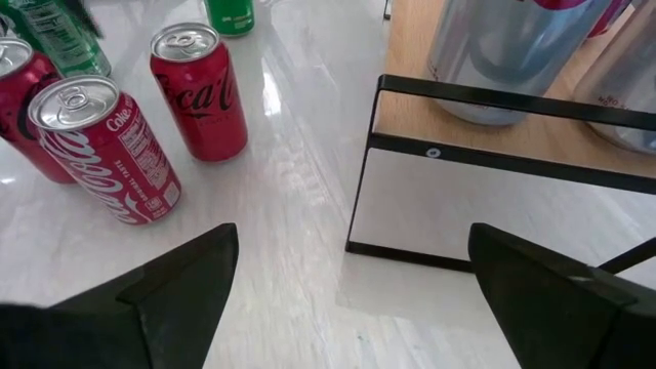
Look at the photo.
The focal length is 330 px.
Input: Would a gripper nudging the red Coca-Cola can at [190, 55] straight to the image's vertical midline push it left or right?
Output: Right.
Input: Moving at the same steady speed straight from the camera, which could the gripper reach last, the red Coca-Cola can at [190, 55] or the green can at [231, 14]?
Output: The green can.
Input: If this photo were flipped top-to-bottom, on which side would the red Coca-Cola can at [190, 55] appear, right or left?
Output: Left.
